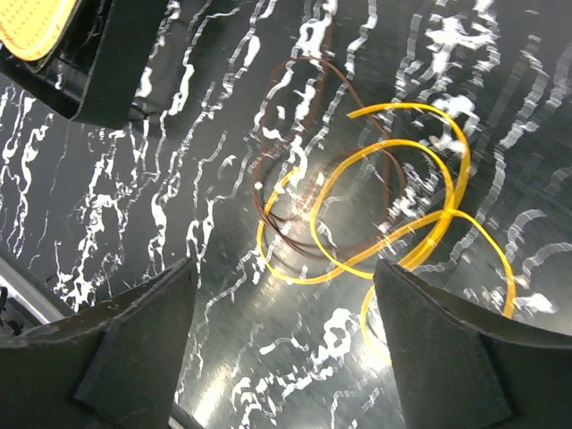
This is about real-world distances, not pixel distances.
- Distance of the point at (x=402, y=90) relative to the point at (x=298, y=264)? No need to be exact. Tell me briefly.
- Roughly 166 mm.
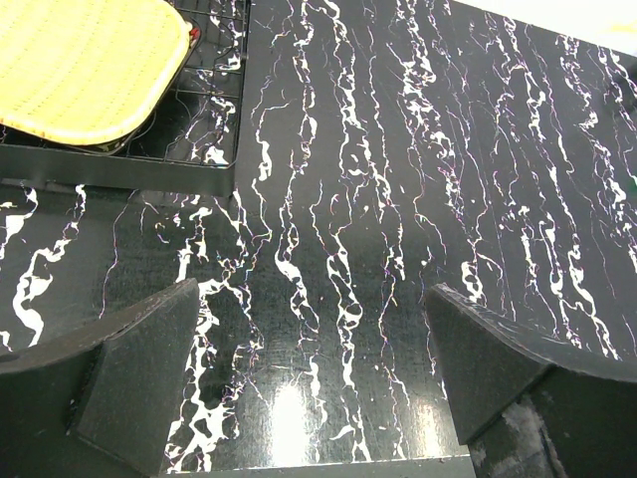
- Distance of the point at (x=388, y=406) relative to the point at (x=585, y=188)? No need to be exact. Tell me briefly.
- Roughly 462 mm.
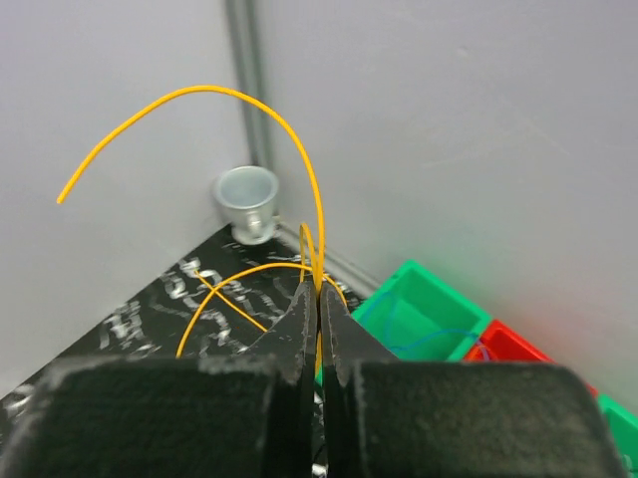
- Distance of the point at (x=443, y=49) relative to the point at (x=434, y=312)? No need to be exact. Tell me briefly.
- Roughly 315 mm.
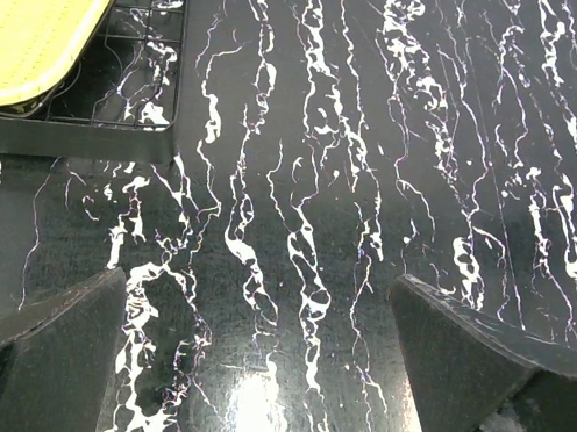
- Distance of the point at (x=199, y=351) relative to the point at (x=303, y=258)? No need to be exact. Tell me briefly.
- Roughly 116 mm.
